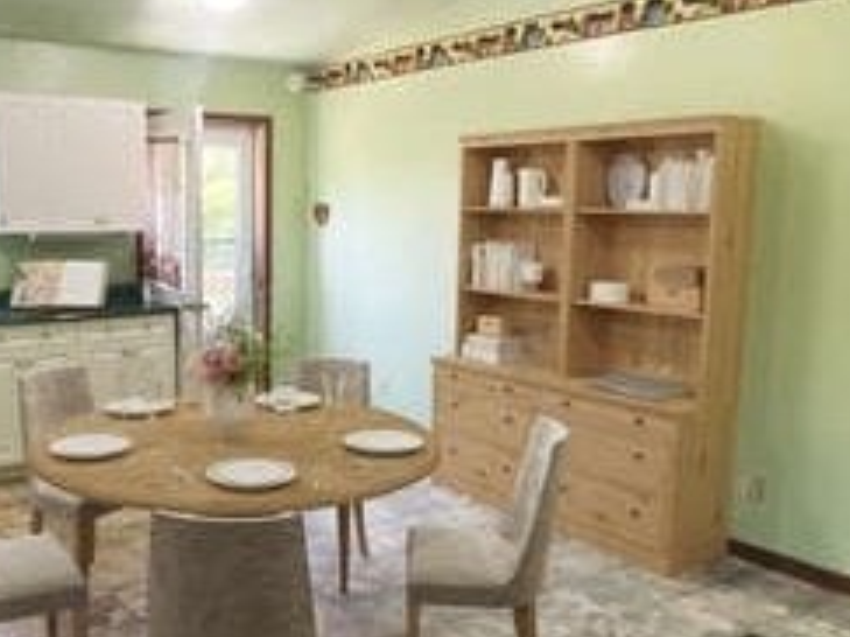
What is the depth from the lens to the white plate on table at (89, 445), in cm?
295.4
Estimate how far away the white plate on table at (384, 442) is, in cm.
301.4
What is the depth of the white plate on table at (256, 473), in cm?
267.0
